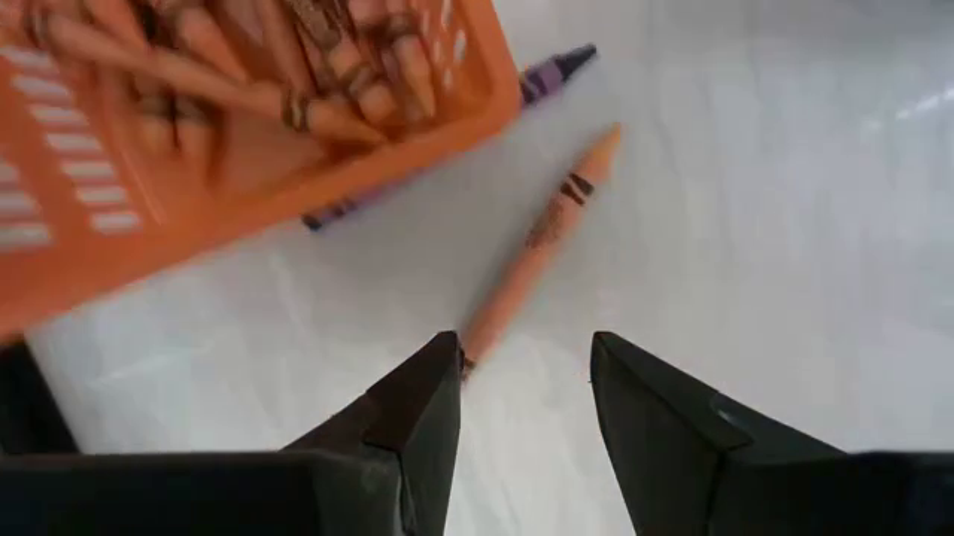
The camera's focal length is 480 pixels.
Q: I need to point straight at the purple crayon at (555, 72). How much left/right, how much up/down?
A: To center the purple crayon at (555, 72) on the tool axis, the gripper moves 10 mm to the right and 62 mm up.
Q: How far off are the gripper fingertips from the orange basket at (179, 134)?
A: The separation between the fingertips and the orange basket at (179, 134) measures 109 mm.
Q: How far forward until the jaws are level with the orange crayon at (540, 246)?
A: The fingertips would draw even with the orange crayon at (540, 246) after a forward move of 38 mm.
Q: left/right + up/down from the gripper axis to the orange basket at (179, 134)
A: The in-plane displacement from the gripper axis to the orange basket at (179, 134) amounts to 92 mm to the left and 46 mm up.
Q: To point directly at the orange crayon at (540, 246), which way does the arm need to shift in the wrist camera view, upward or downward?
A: Per the wrist feed, pointing the jaws at the orange crayon at (540, 246) needs a move up.
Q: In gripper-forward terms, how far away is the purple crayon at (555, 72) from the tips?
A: Along the tool axis, the purple crayon at (555, 72) sits beyond the tool tip by 45 mm.
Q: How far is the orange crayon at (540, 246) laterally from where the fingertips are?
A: The arm's lateral step to align the jaws with the orange crayon at (540, 246) is 7 mm to the right.
